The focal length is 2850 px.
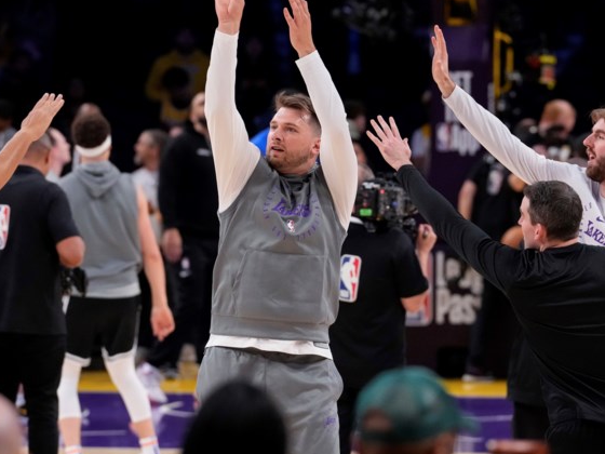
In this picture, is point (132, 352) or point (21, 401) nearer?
point (132, 352)

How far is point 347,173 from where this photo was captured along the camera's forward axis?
448 inches

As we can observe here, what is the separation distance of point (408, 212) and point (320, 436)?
358cm

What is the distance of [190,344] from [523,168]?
15.8 meters

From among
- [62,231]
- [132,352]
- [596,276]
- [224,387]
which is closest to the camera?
[224,387]

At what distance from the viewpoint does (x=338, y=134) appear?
1126 centimetres

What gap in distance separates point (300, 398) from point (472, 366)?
12996 millimetres

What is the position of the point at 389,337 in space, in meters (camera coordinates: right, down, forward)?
(0.42, 0.54, 13.92)

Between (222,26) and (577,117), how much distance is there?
23873 millimetres

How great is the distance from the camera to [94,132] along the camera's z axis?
1692 cm

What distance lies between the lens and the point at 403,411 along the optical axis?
6303 mm

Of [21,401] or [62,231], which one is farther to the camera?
[21,401]

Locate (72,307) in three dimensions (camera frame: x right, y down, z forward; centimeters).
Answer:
(-139, 49, 1729)

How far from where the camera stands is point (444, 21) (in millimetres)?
25495

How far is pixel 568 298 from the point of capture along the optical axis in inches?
418

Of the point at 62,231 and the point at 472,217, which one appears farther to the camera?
the point at 472,217

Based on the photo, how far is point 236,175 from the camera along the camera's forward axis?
1122 cm

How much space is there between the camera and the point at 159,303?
56.9 ft

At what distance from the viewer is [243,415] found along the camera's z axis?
229 inches

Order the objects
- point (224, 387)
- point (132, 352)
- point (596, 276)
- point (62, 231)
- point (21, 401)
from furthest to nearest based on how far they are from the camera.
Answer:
point (21, 401)
point (132, 352)
point (62, 231)
point (596, 276)
point (224, 387)

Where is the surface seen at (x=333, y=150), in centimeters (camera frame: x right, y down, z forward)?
(12, -30, 1133)

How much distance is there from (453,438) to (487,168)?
1703 centimetres

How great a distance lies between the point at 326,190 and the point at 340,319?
8.08 ft
